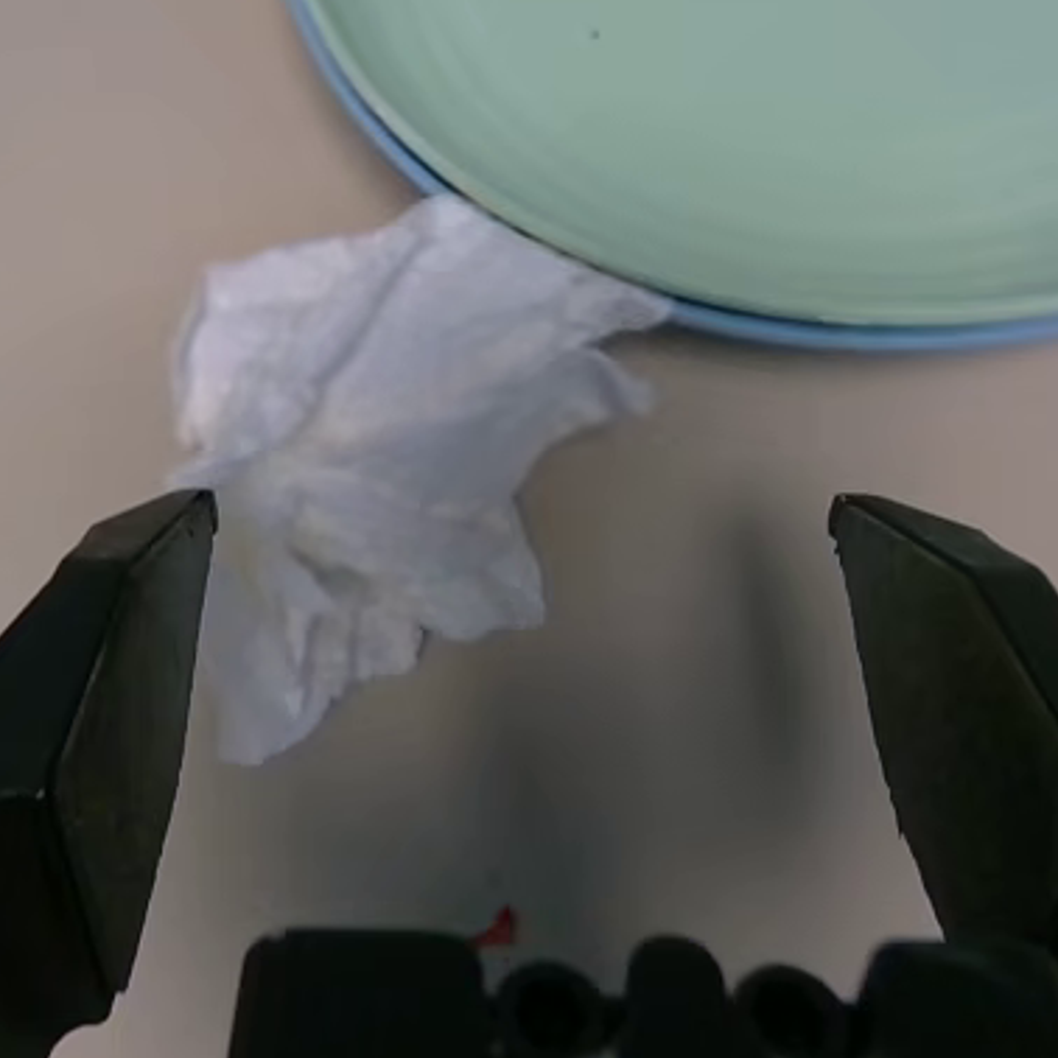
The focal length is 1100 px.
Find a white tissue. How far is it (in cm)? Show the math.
Pixel: (373, 390)
Endpoints: (353, 238), (478, 636)
Apparent size = √((478 − 353)² + (636 − 238)²) = 417 px
True size ≈ 5.9 cm
Distance = focal length × true size ÷ apparent size = 1100 × 5.9 ÷ 417 = 15.6 cm
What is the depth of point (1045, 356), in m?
0.158
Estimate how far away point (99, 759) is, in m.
0.082
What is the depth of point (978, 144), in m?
0.163
